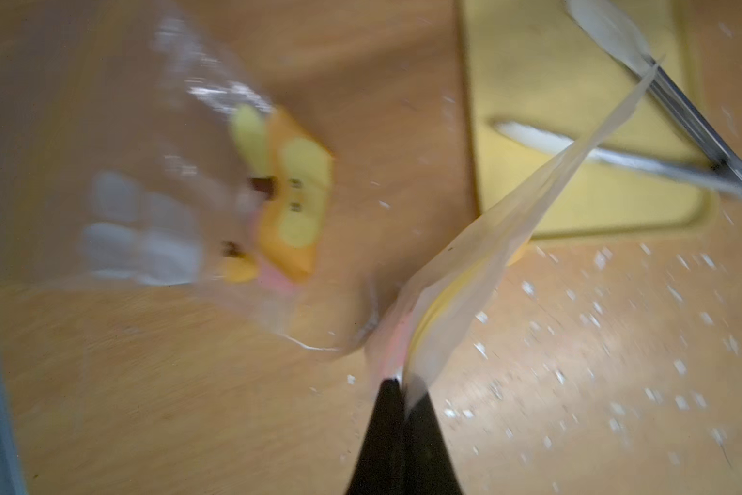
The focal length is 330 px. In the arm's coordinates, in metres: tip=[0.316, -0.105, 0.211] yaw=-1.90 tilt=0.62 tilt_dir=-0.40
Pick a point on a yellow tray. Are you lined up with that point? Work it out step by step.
Yellow tray: pixel (542, 76)
Going straight down, the gripper lands at: (382, 304)
Offset right in the picture ≈ 0.155 m
Offset up in the picture ≈ 0.203 m
Picture right, in the arm's axes = (cos(yaw), sin(yaw)) = (cos(-1.90), sin(-1.90)) = (-0.323, -0.946)
Picture up, in the arm's axes = (-sin(yaw), cos(yaw)) = (0.946, -0.323)
Move = offset right · picture right + offset up · picture up = 0.155 · (-0.323, -0.946) + 0.203 · (0.946, -0.323) = (0.142, -0.212) m
Target = tip + move = (0.316, -0.105) + (0.142, -0.212) = (0.458, -0.317) m
Length of the move = √(0.142² + (-0.212)²) = 0.255 m
Lined up (within 0.02 m)? 0.255 ≥ 0.02, so no
